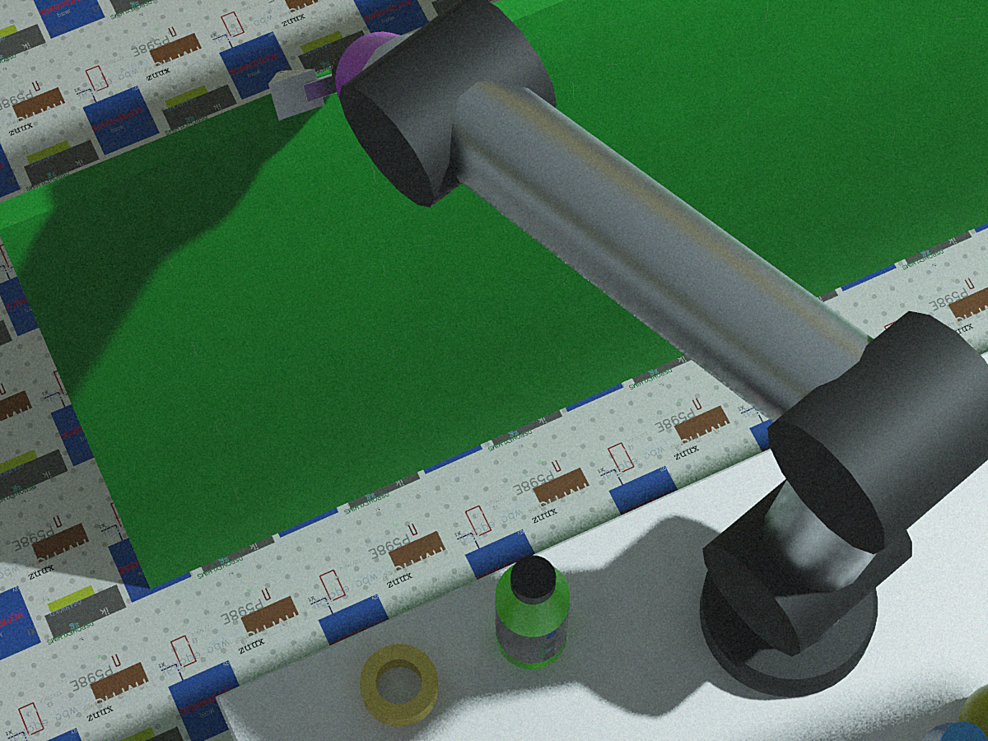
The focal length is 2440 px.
<question>Pixel (439, 172) — depth (metres)?</question>
<answer>1.50 m</answer>
<question>I need to know which is nearer the camera, pixel (362, 585) or pixel (545, 600).</question>
<answer>pixel (545, 600)</answer>
<question>By how much does the camera's distance to pixel (592, 90) exceed its distance to the bottle at pixel (532, 612) (metres)?</question>
<answer>0.32 m</answer>
<question>Tell me the distance between the camera and pixel (53, 111). Give it in metres.</question>
<answer>2.67 m</answer>
